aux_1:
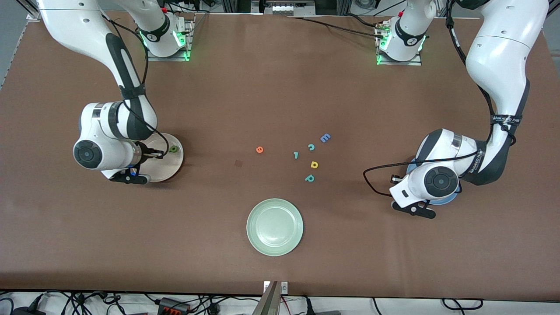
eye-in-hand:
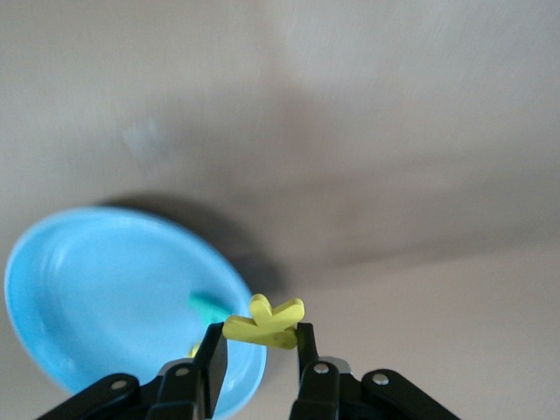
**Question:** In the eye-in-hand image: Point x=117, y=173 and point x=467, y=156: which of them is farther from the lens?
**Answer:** point x=117, y=173

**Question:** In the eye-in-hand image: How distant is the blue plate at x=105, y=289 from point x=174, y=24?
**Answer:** 7.5 inches

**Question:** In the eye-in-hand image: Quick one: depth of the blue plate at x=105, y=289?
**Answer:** 10.0 inches

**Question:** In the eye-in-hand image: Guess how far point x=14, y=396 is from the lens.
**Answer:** 13.2 inches

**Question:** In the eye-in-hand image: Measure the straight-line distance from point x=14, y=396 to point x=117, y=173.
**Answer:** 11.1 inches

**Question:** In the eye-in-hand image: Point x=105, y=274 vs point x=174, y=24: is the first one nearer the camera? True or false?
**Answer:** false

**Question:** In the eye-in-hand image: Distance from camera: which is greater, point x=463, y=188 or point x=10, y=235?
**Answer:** point x=10, y=235

